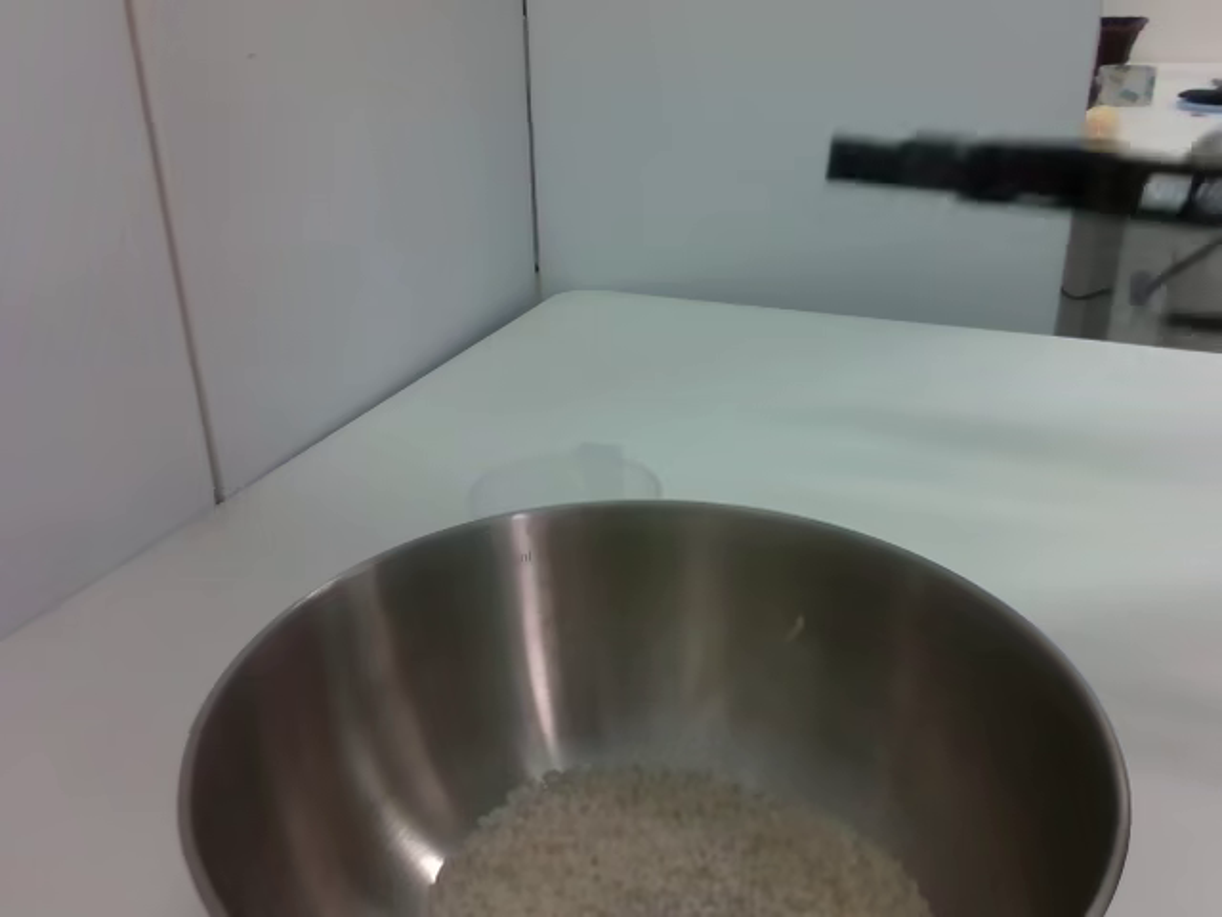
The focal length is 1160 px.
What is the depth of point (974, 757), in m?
0.322
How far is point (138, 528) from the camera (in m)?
0.544
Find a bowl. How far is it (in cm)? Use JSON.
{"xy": [650, 612], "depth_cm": 39.6}
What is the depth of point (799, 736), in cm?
37.8
